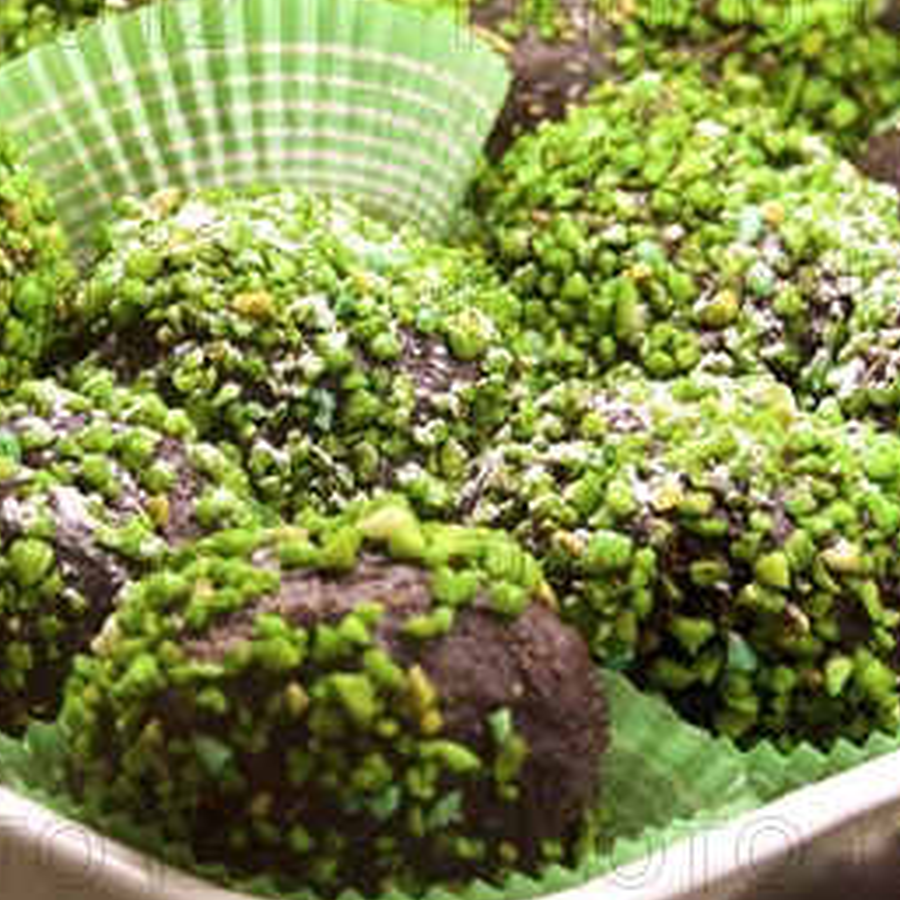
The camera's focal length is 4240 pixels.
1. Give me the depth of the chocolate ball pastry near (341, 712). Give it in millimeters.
around 364 millimeters
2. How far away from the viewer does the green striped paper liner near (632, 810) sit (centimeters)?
around 39.3 centimeters
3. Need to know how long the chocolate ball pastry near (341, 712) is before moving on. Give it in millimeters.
around 47 millimeters
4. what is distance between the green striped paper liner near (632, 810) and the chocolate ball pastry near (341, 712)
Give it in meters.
around 0.043 meters
